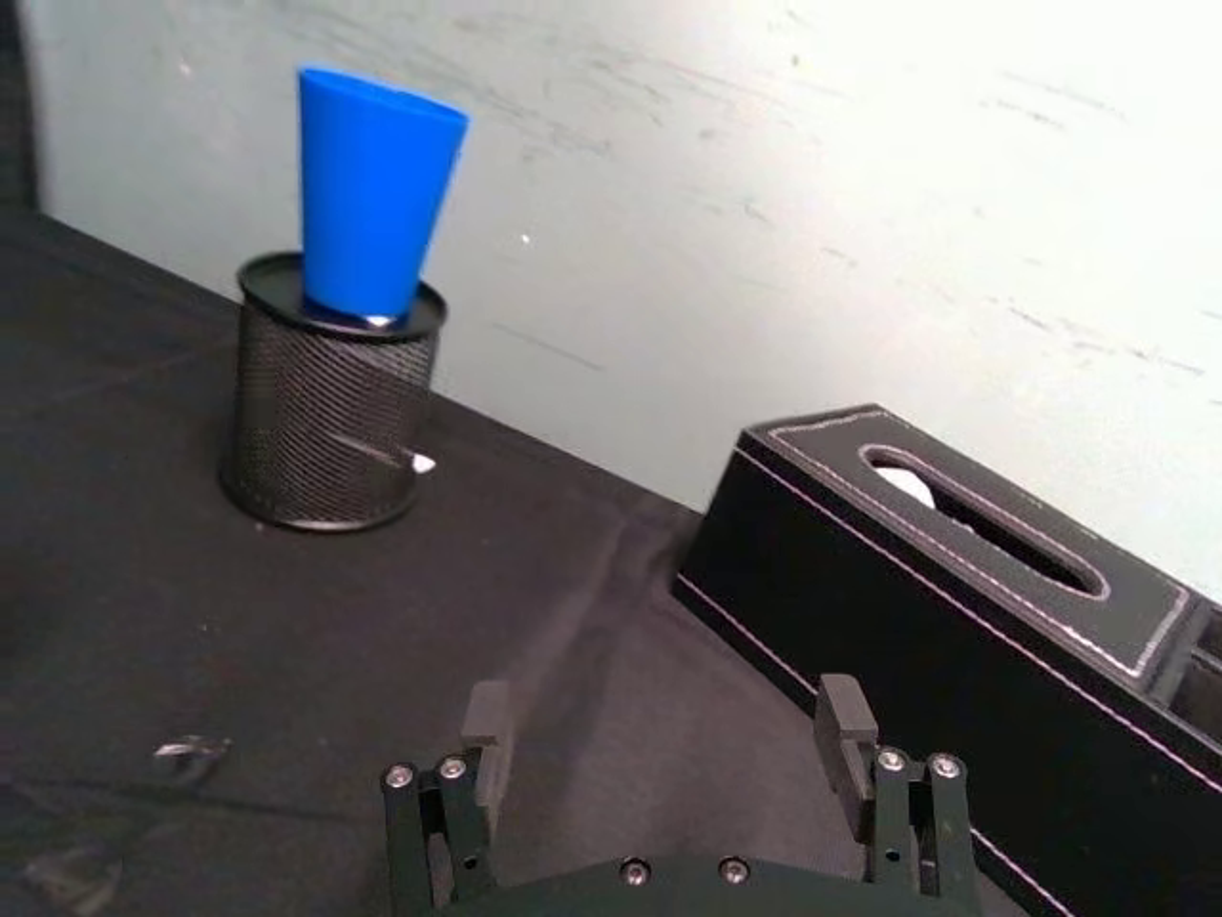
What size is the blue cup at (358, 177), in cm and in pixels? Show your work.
Real size ≈ 9.3 cm
Edge pixels: (319, 303), (387, 86)
Apparent size = √((387 - 319)² + (303 - 86)²) = 227 px
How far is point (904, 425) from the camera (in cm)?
40.0
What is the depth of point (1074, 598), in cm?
28.2
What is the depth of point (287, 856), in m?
0.209
